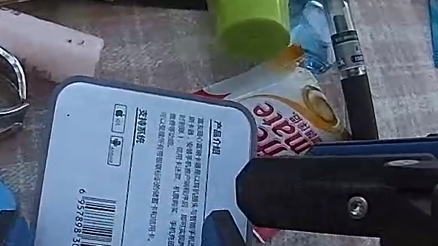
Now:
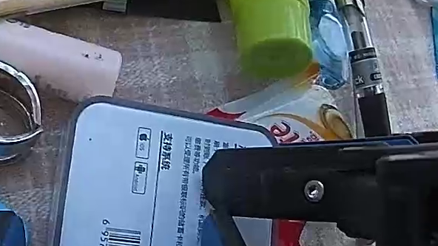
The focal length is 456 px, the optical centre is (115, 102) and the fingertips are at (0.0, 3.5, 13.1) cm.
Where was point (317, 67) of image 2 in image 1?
[301, 50]
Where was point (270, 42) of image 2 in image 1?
[245, 22]
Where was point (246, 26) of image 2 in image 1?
[225, 10]
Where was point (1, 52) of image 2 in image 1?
out of view
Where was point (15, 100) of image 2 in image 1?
[7, 80]
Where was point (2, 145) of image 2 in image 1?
out of view
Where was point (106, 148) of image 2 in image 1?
[83, 122]
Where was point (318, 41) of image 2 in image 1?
[303, 27]
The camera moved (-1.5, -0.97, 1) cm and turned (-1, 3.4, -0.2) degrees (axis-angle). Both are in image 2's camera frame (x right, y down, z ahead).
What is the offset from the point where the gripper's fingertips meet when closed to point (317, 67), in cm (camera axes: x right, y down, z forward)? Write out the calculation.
Same point in image 1: (301, 50)
Lens distortion: too large to triangulate
Depth by eye ≈ 16.8 cm
Right of the camera ≈ 8.0 cm
Down from the camera ≈ -1.4 cm
Offset = (right, down, depth) - fingertips = (8.0, -1.4, 16.8) - (0.0, 3.5, 13.1) = (8.0, -4.9, 3.7) cm
Between the fingers? no
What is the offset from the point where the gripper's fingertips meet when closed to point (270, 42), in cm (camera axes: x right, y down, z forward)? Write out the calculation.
Same point in image 1: (245, 22)
Lens distortion: small
Corrected for the turn = (245, 22) rotated by (1, -3.4, 0.2) degrees = (217, 15)
Disparity in x = 217 - 270 = -53 px
Pixels from centre = 217 - 115 = 102 px
Depth = (focal length × move right - pixels from centre × move ahead) / disparity = (456 × (-1.5) - 102 × 1) / (-53) = (-684 - 102) / (-53) = -786 / (-53) = 14.8 cm
Right of the camera ≈ 5.3 cm
Down from the camera ≈ -2.0 cm
Offset = (right, down, depth) - fingertips = (5.3, -2.0, 14.8) - (0.0, 3.5, 13.1) = (5.3, -5.5, 1.7) cm
Between the fingers? no
